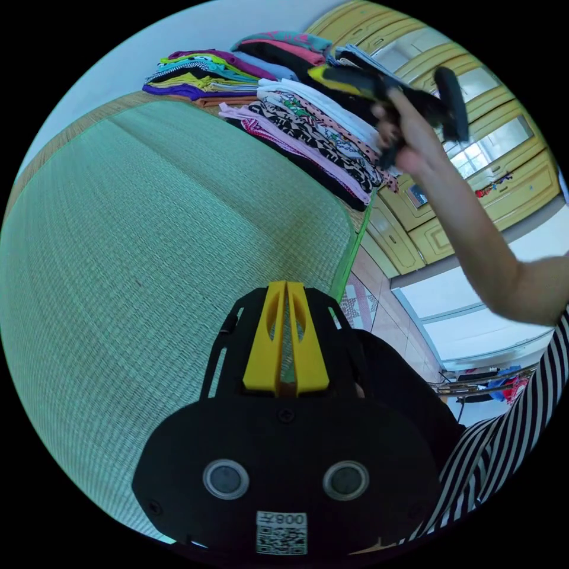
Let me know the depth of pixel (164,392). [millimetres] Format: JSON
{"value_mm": 122}
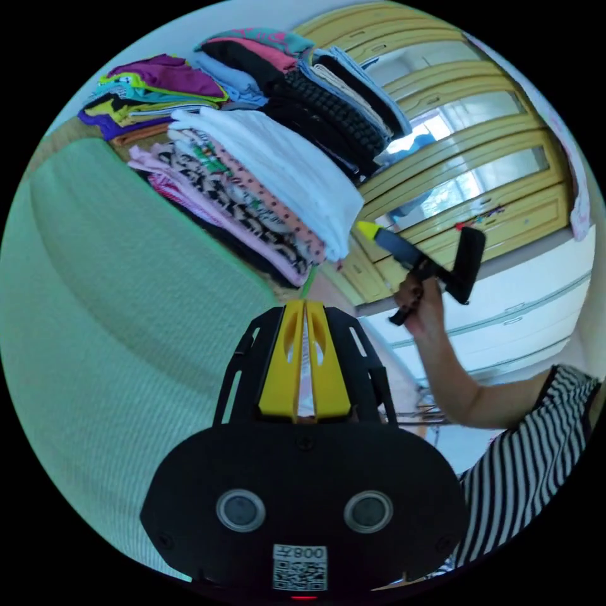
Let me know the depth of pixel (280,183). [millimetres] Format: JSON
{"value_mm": 265}
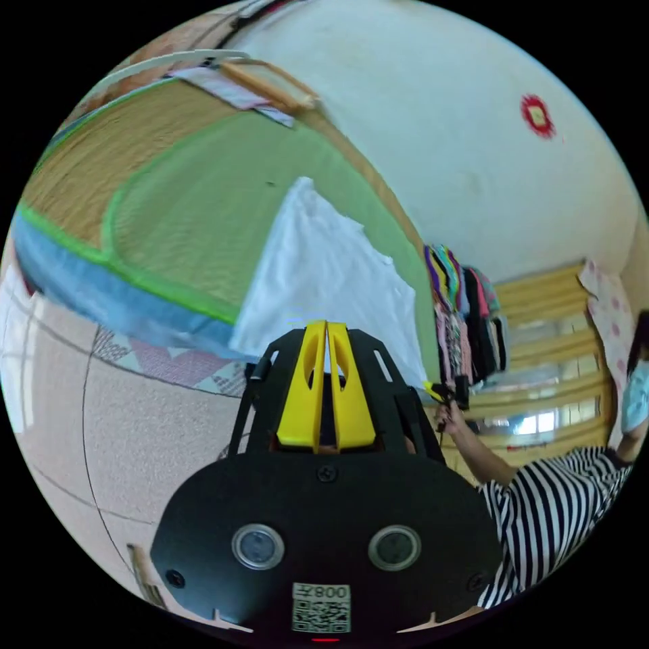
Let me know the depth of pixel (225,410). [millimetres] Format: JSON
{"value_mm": 755}
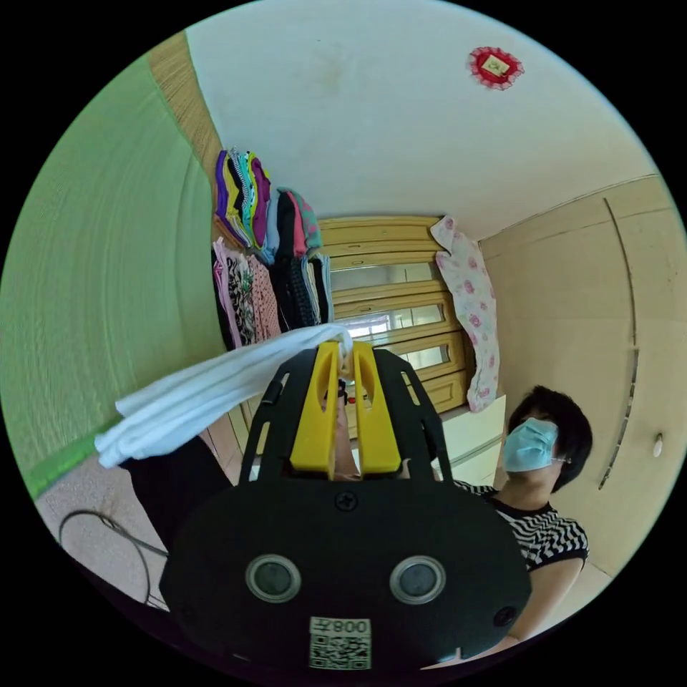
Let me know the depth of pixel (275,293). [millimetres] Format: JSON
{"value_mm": 1136}
